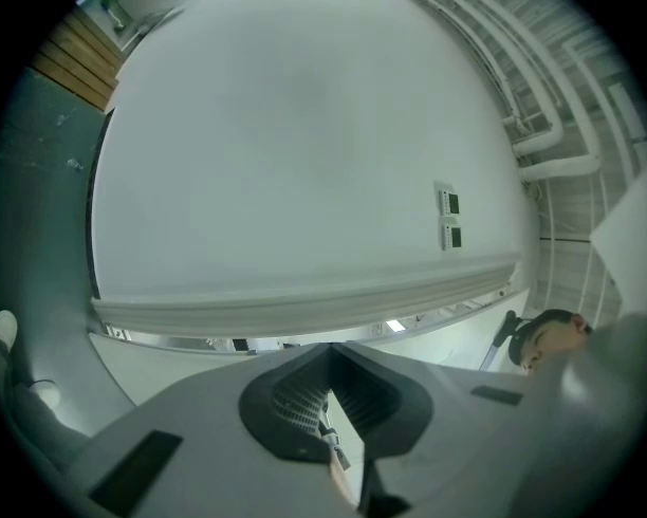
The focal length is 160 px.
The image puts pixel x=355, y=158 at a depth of 39.0 cm.
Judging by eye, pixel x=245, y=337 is 35.0 cm from the camera.
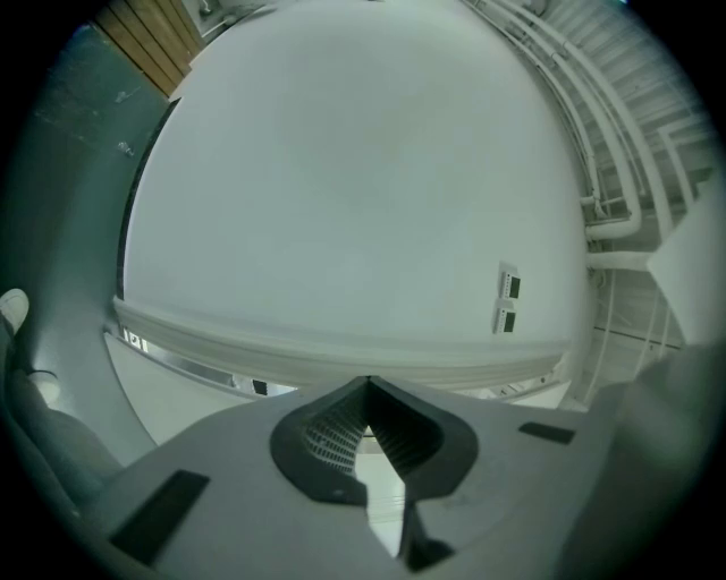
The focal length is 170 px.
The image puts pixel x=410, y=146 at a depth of 39.5 cm.
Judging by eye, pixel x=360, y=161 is 38.5 cm from the camera.
